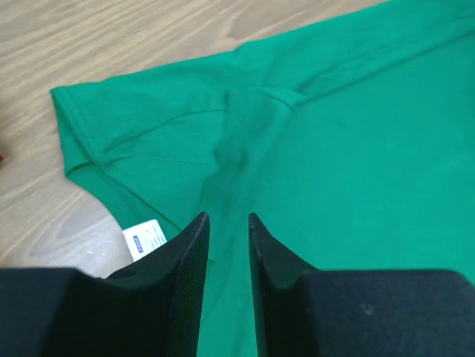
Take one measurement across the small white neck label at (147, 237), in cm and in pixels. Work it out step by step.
Real size ~ 3.1 cm
Opposite edges: (128, 246), (162, 231)
Apparent size = sqrt((162 - 128)**2 + (246 - 231)**2) = 37 px
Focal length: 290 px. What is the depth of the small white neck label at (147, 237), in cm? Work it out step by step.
Depth = focal length * real size / apparent size = 290 * 3.1 / 37 = 24.3 cm
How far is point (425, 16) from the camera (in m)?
0.366
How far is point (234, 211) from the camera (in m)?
0.276
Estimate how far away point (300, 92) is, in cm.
30.8
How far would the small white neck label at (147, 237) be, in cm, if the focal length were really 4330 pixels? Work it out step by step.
Depth = focal length * real size / apparent size = 4330 * 3.1 / 37 = 362.8 cm
